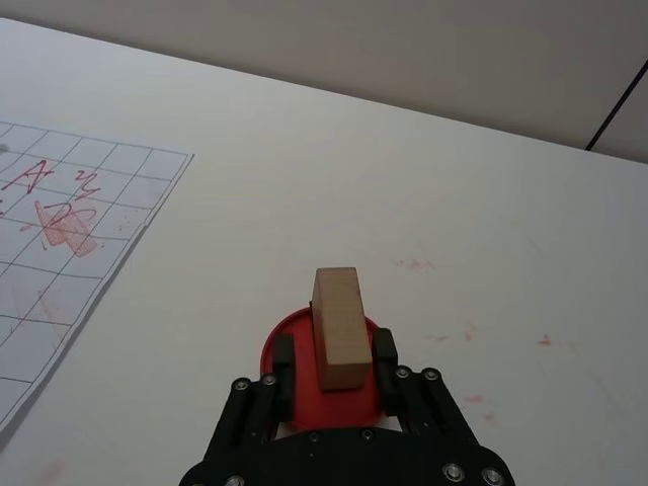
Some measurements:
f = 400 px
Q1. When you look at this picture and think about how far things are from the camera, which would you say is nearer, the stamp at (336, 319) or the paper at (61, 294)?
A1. The stamp

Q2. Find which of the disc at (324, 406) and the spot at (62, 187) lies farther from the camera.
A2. The spot at (62, 187)

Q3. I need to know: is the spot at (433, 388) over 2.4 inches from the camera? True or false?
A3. True

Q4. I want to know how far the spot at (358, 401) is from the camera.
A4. 6.5 inches

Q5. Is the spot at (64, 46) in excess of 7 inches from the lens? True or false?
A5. True

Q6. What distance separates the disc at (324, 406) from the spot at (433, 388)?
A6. 1.8 inches

